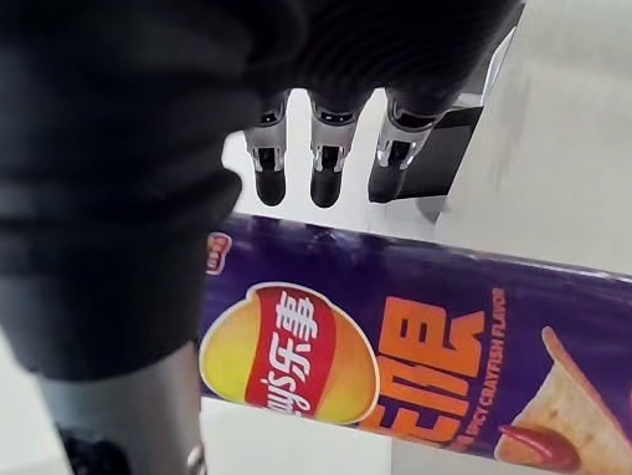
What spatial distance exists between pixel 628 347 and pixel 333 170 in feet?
0.412

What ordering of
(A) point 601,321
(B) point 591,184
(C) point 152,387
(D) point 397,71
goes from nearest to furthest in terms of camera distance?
(C) point 152,387 < (D) point 397,71 < (A) point 601,321 < (B) point 591,184

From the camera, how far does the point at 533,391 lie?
108mm

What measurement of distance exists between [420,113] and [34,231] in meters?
0.115

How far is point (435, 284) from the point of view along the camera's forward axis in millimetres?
110

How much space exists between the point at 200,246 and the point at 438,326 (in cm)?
7.7

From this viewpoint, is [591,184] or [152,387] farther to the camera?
[591,184]

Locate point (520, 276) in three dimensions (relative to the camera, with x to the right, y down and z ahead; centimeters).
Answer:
(5.7, 1.1, 11.2)

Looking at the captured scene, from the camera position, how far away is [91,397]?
5.6 cm

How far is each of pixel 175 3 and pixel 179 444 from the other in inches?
2.70

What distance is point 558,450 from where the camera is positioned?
0.361 ft

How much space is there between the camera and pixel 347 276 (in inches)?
4.34

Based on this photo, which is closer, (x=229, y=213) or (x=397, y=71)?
(x=229, y=213)

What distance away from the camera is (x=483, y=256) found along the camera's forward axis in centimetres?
11.5

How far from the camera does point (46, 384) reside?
0.181 feet

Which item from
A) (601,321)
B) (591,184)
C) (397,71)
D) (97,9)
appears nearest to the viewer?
(97,9)

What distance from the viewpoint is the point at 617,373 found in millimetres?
108

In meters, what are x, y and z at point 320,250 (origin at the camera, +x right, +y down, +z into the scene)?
(0.001, 0.004, 0.113)

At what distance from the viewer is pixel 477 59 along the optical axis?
8.6 centimetres

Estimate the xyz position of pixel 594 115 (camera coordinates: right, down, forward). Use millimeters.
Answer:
(255, -111, 388)

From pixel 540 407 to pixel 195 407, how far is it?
0.317 feet

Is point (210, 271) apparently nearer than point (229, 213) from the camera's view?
No

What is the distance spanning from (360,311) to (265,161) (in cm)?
9.4
